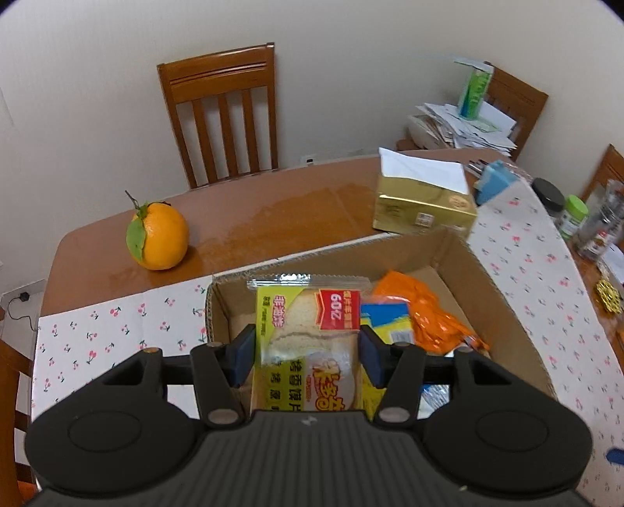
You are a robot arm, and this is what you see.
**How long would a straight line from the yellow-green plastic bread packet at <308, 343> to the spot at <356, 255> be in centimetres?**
14.8

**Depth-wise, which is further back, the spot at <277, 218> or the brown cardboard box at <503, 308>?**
spot at <277, 218>

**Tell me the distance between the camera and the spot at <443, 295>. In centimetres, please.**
30.0

